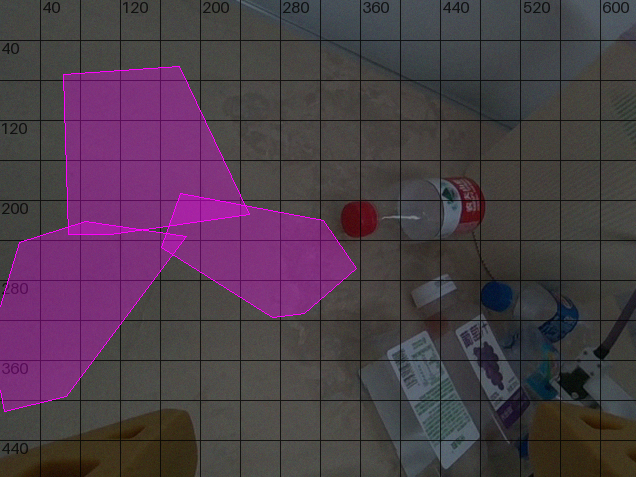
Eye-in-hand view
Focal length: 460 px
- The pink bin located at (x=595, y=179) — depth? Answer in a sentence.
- Looking through the camera, the pink bin located at (x=595, y=179) is about 441 mm away.
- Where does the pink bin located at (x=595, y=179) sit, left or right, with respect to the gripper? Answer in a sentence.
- To center on the pink bin located at (x=595, y=179), the arm must translate right.
